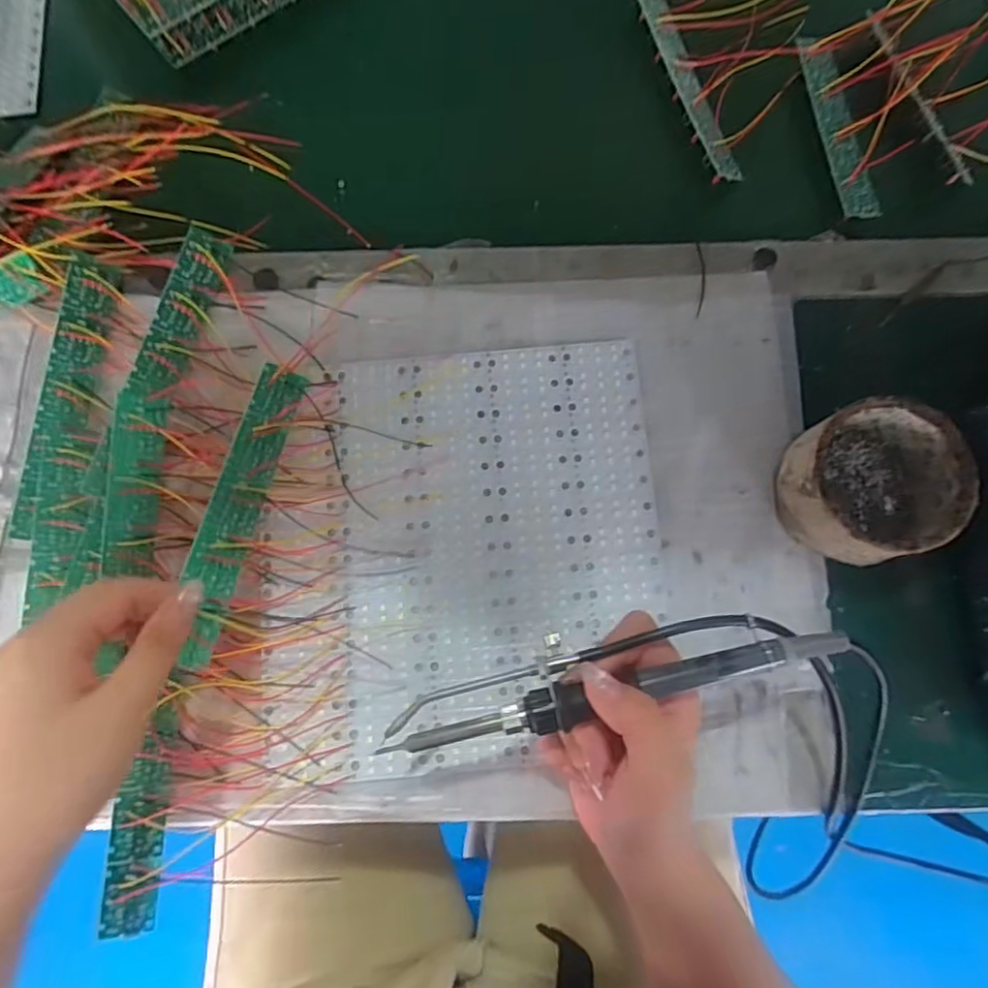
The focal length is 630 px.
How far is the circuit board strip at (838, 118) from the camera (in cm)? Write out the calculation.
Endpoints: (809, 38), (864, 220)
Actual span ≈ 12.6 cm
Span in the image = √((864 − 809)² + (220 − 38)²) = 190 px
Depth = focal length × actual span / span in the image = 630 × 12.6 / 190 = 41.8 cm
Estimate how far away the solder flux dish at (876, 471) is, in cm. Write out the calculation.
Endpoints: (774, 481), (979, 481)
Actual span ≈ 11.3 cm
Span in the image = 979 − 774 = 205 px
Depth = focal length × actual span / span in the image = 630 × 11.3 / 205 = 34.7 cm
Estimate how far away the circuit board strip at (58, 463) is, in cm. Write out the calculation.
Endpoints: (103, 267), (24, 624)
Actual span ≈ 21.5 cm
Span in the image = √((103 − 24)² + (624 − 267)²) = 366 px
Depth = focal length × actual span / span in the image = 630 × 21.5 / 366 = 37.0 cm
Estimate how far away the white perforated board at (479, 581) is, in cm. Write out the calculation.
Endpoints: (492, 350), (490, 760)
Actual span ≈ 23.8 cm
Span in the image = √((492 − 490)² + (760 − 350)²) = 410 px
Depth = focal length × actual span / span in the image = 630 × 23.8 / 410 = 36.6 cm
